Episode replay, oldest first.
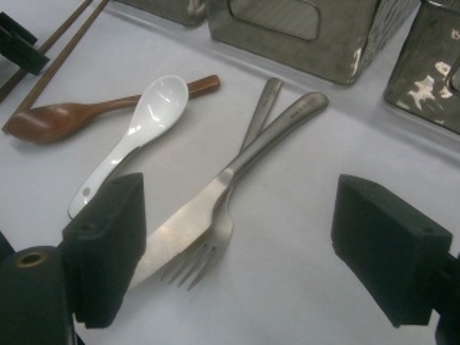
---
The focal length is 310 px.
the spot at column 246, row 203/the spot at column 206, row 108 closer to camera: the spot at column 246, row 203
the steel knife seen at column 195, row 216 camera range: 19.1 cm
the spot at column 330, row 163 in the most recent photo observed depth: 22.0 cm
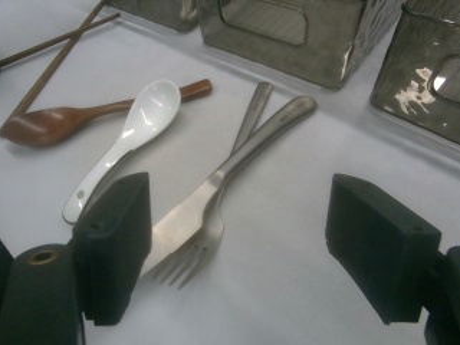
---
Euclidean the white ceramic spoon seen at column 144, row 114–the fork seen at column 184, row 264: 13.1 cm
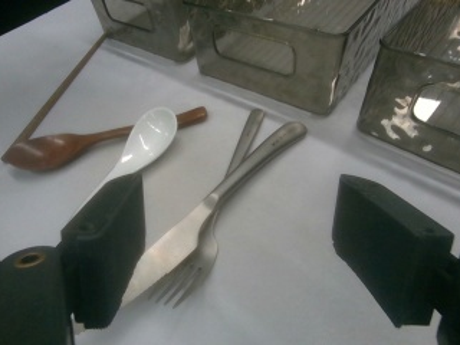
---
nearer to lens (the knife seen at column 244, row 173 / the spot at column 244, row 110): the knife seen at column 244, row 173
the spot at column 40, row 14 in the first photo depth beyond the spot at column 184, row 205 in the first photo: 18.8 cm
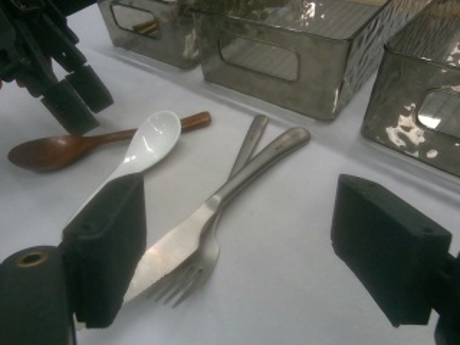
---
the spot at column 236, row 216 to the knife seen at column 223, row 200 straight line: 1.5 cm
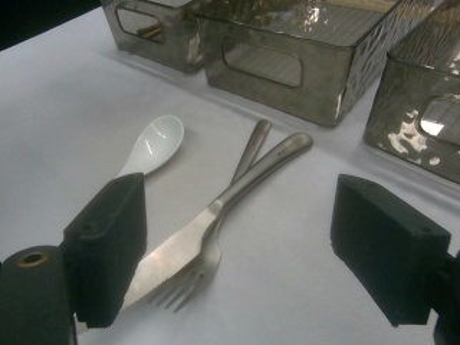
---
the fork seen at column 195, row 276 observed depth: 19.6 cm
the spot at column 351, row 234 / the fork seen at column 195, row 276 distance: 13.0 cm
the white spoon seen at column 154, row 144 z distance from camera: 26.5 cm
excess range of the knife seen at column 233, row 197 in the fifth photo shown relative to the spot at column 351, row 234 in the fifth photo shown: 13.8 cm
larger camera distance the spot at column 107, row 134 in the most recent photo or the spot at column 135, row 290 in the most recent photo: the spot at column 107, row 134 in the most recent photo
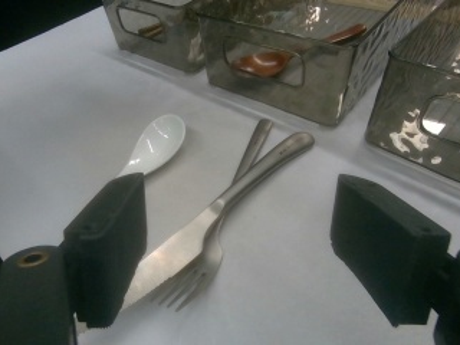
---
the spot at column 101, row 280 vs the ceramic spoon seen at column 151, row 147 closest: the spot at column 101, row 280
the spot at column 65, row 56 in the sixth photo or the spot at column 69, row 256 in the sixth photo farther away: the spot at column 65, row 56 in the sixth photo
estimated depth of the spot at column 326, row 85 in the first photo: 26.2 cm
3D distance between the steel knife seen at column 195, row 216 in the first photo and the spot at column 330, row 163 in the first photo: 10.0 cm
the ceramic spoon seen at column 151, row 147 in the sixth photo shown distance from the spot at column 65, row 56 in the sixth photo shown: 26.5 cm
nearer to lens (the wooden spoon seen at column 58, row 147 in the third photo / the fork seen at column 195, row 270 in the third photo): the fork
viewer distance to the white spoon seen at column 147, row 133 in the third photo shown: 26.6 cm
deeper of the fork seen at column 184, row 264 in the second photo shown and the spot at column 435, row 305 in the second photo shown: the fork seen at column 184, row 264 in the second photo shown
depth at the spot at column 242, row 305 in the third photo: 18.7 cm
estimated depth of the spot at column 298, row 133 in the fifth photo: 27.2 cm
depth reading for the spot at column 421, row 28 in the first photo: 19.1 cm
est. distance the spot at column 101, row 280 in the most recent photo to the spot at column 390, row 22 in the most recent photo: 29.3 cm
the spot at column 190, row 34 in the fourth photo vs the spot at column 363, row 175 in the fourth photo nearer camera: the spot at column 363, row 175 in the fourth photo
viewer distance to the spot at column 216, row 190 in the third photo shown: 22.5 cm
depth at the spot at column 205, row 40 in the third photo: 29.8 cm
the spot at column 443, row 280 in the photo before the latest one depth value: 6.6 cm
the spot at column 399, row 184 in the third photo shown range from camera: 23.1 cm
